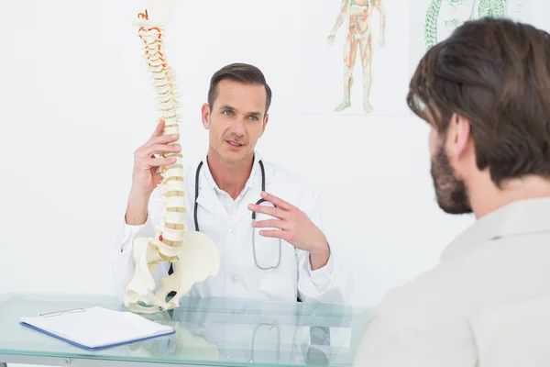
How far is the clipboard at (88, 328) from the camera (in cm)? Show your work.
Edges: (20, 320), (174, 332)
Actual size: about 38.6 cm
Size in pixels = sqrt((174 - 20)^2 + (332 - 320)^2) = 154 px
Focal length: about 740 px
Distance from the camera = focal length * actual size / size in pixels = 740 * 38.6 / 154 = 185.5 cm
